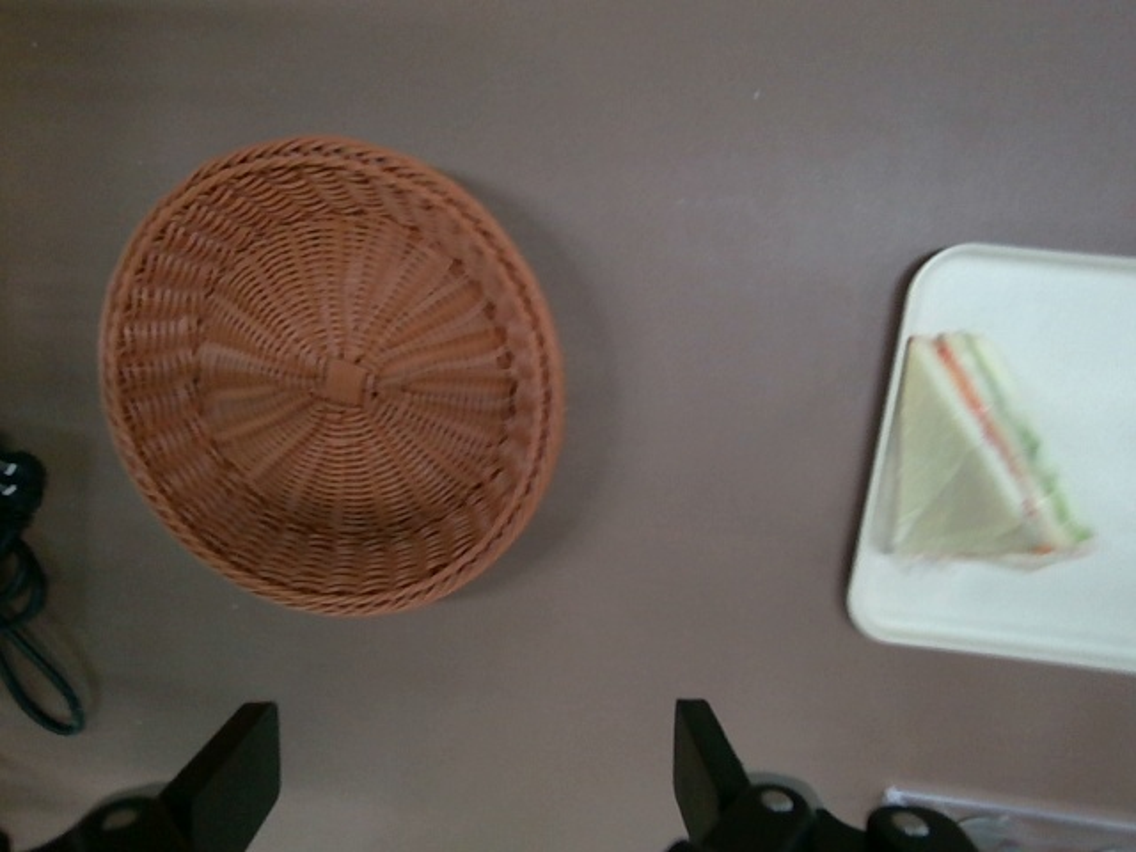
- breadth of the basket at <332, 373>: 28.6 centimetres
